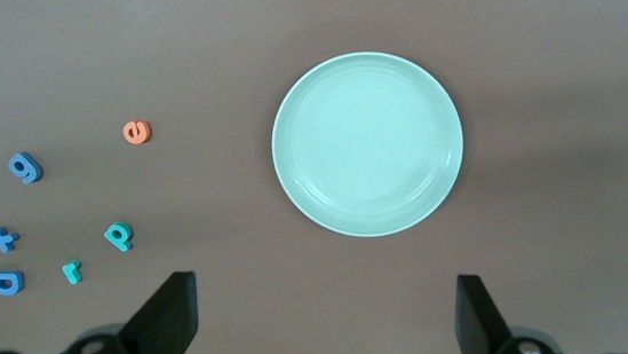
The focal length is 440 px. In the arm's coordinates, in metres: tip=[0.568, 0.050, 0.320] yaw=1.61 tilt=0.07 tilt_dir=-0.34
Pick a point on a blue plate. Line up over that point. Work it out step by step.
Blue plate: pixel (368, 139)
Going straight down, the gripper lands at: (354, 124)
Error right in the picture ≈ 0.015 m
Error up in the picture ≈ -0.016 m
Picture right, in the arm's axes = (cos(yaw), sin(yaw)) = (cos(1.61), sin(1.61)) = (-0.039, 0.999)
Picture up, in the arm's axes = (-sin(yaw), cos(yaw)) = (-0.999, -0.039)
Move = error right · picture right + error up · picture up = 0.015 · (-0.039, 0.999) + (-0.016) · (-0.999, -0.039) = (0.015, 0.016) m
Goal = tip + move = (0.568, 0.050) + (0.015, 0.016) = (0.583, 0.066) m
Distance to move = √(0.015² + 0.016²) = 0.022 m
Already lined up (within 0.02 m)? 0.022 ≥ 0.02, so no
